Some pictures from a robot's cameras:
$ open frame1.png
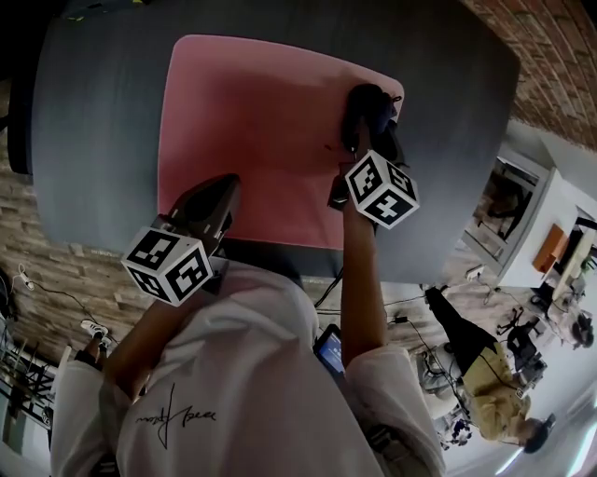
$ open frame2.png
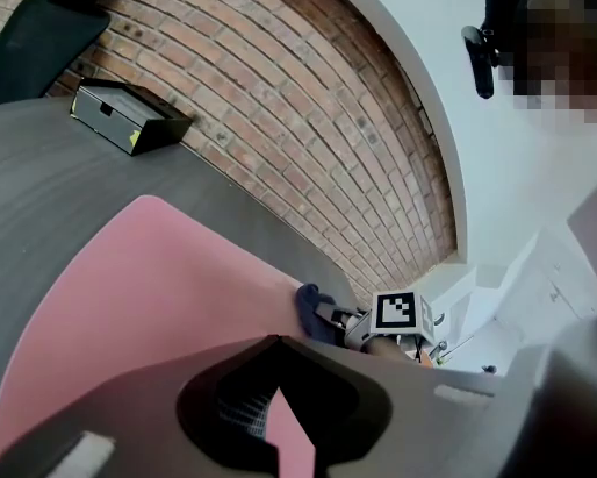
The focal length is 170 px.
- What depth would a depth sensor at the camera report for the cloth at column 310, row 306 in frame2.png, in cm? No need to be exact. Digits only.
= 33
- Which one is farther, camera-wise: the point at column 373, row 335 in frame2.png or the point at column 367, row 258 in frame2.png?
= point at column 367, row 258 in frame2.png
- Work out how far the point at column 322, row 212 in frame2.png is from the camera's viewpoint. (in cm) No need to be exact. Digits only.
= 70
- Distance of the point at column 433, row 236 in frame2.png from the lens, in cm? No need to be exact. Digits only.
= 93
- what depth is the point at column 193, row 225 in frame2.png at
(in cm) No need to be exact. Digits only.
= 26
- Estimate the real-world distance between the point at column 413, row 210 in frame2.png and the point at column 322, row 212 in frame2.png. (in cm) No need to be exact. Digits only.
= 47
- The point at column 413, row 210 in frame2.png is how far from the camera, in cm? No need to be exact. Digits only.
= 79
